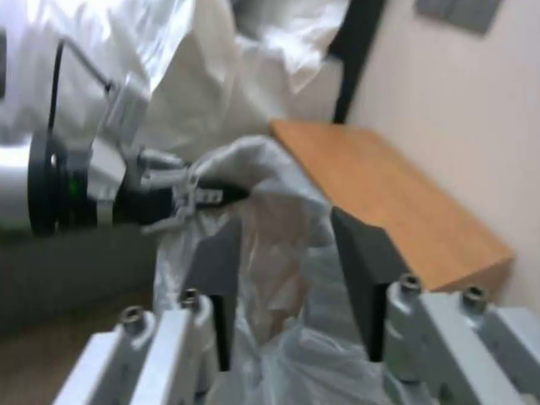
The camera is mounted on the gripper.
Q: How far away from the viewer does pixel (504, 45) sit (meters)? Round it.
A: I'd say 0.55m.
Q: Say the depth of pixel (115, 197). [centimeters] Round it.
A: The camera is 27cm from pixel (115, 197).
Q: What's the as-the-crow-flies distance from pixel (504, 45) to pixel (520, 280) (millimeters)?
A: That's roughly 333mm.
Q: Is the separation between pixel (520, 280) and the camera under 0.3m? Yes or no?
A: No
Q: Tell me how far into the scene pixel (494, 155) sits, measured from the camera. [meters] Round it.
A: Roughly 0.57m from the viewpoint.
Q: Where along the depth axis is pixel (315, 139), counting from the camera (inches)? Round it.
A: Depth: 25in.
